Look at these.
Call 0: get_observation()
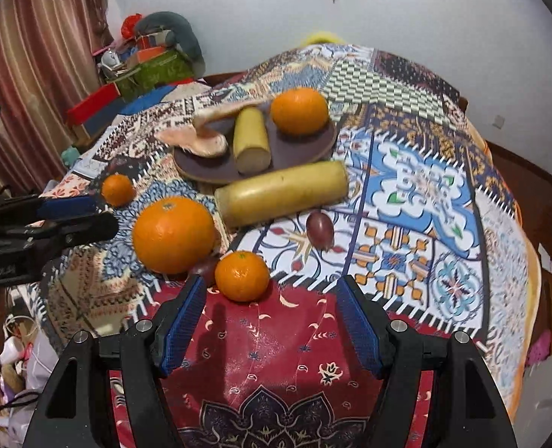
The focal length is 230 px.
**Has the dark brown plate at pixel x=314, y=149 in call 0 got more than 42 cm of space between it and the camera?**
No.

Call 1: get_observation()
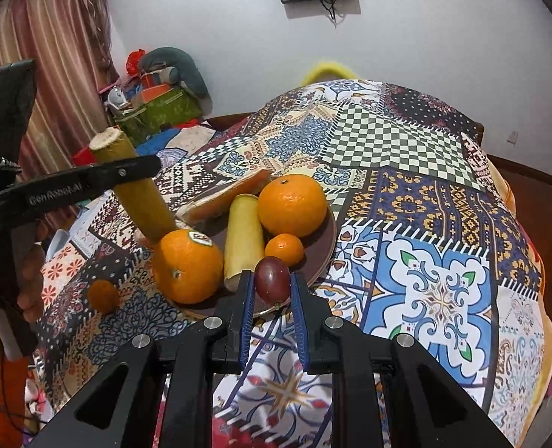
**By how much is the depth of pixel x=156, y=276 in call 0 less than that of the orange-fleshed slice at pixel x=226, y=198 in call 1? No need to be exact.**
9 cm.

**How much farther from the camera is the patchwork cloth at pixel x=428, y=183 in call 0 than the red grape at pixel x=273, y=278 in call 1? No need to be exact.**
9 cm.

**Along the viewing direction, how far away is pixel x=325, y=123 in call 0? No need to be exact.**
~25 cm.

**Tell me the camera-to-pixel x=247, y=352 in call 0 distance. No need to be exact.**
~12 cm.

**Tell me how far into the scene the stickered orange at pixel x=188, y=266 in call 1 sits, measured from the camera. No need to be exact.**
~16 cm.

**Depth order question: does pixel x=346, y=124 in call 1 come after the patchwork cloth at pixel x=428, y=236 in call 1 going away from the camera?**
Yes.

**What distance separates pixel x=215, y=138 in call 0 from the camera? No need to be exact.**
~24 cm.

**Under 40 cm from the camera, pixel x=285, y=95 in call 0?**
Yes.

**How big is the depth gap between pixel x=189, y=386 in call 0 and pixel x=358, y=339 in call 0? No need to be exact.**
~2 cm.

